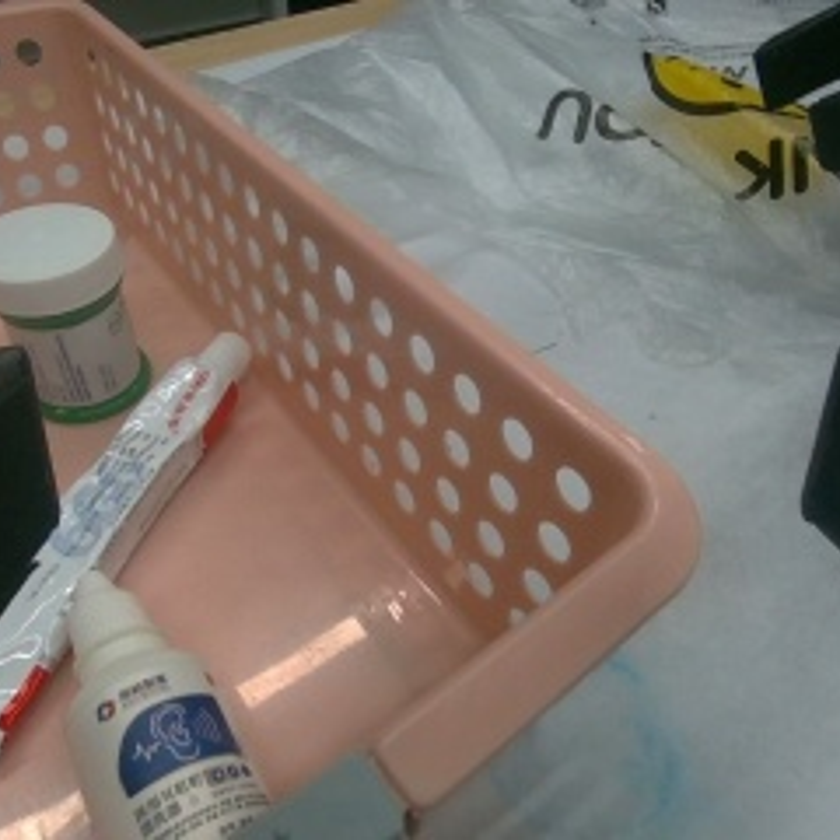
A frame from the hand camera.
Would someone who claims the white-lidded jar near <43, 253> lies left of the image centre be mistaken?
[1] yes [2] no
2
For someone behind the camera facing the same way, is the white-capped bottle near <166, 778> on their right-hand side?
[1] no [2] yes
1
